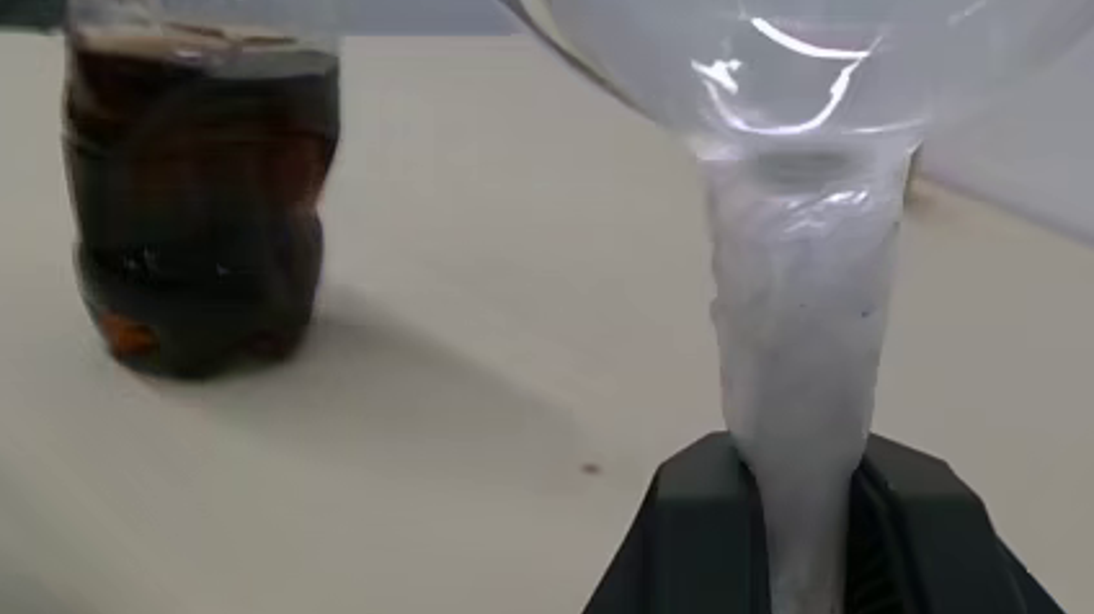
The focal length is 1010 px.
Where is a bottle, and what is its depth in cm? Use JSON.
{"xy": [199, 19], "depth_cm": 25.3}
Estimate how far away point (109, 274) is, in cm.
26.2
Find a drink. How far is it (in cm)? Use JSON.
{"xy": [199, 132], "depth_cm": 25.6}
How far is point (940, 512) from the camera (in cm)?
7.9
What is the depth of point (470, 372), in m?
0.298
